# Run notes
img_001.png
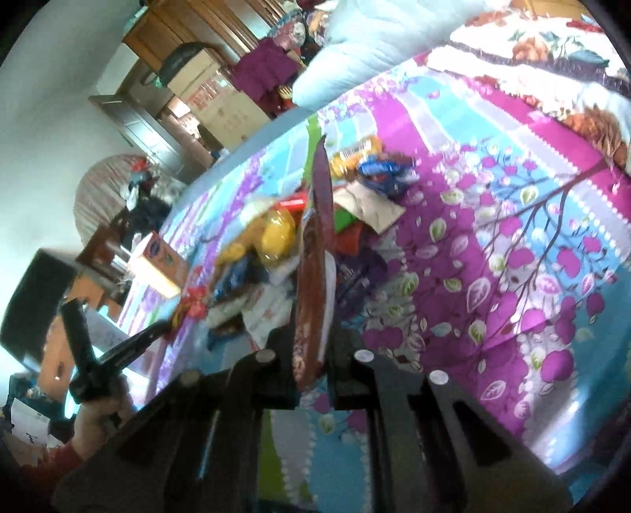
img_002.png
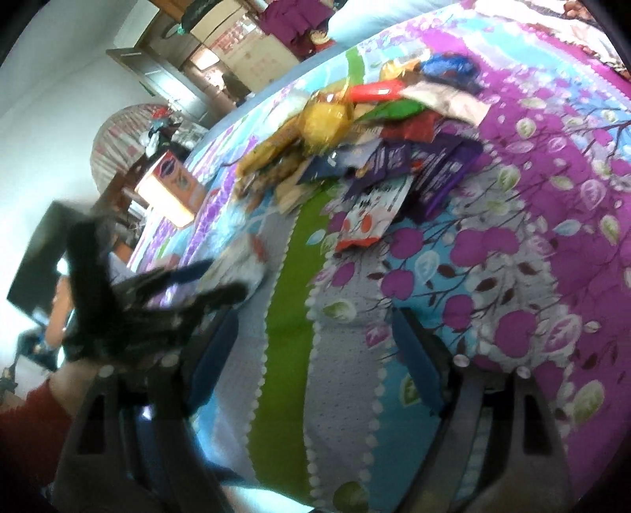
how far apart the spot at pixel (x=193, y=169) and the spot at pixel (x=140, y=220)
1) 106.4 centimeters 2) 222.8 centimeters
1
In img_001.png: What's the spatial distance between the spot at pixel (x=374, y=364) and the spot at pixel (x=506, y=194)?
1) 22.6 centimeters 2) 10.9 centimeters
1
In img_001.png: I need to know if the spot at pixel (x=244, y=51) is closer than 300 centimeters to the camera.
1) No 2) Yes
2
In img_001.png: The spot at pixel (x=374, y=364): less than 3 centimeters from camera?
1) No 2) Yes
1
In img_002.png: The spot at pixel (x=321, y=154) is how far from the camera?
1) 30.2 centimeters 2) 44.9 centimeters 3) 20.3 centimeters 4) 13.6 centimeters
3
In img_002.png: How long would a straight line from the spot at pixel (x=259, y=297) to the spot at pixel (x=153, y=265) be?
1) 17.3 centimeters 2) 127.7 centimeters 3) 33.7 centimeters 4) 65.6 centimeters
3
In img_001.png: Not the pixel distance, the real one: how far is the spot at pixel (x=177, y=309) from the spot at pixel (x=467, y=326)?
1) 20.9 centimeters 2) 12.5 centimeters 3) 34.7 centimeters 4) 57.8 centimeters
3
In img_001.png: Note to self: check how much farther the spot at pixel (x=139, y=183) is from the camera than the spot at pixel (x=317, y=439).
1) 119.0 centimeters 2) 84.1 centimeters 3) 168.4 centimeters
3
